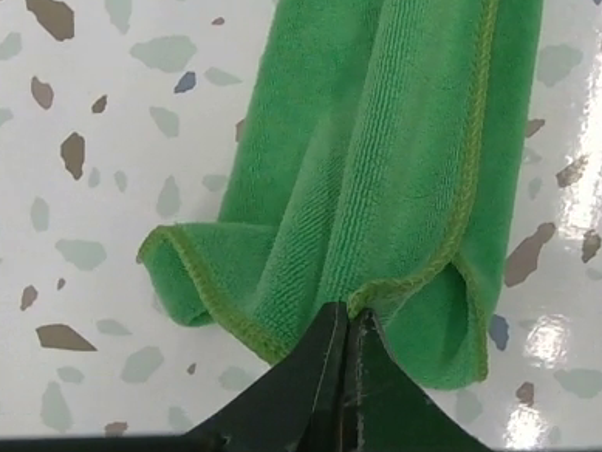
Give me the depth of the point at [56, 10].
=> 26.6 cm
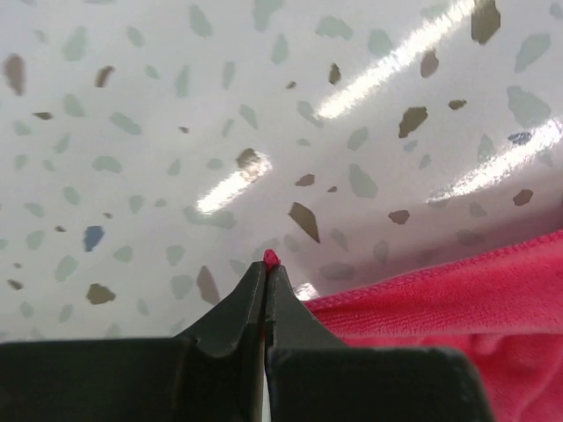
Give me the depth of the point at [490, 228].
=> 18.9 cm
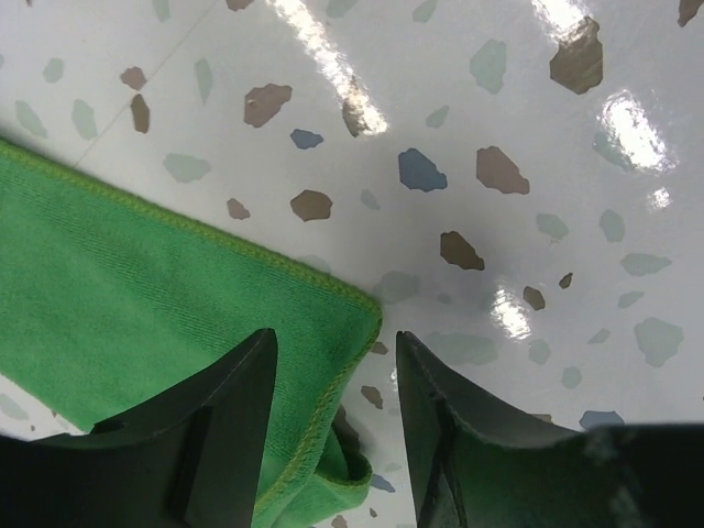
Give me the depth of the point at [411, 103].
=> 14.0 cm
